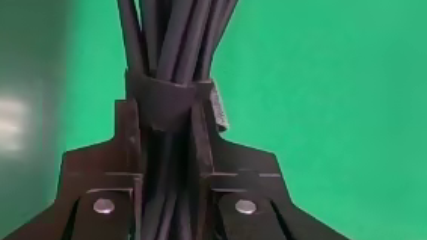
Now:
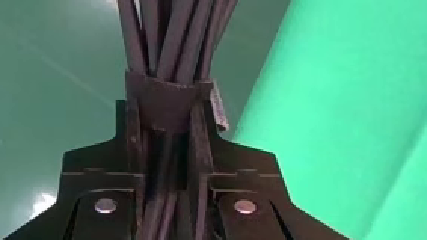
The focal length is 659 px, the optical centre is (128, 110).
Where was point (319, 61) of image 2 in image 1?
out of view
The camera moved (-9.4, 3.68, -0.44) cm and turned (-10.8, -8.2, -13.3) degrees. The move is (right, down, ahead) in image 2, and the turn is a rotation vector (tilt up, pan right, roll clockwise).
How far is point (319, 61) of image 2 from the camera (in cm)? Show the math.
Same point in image 1: out of view, so can't triangulate
Depth by eye ≈ 42.7 cm
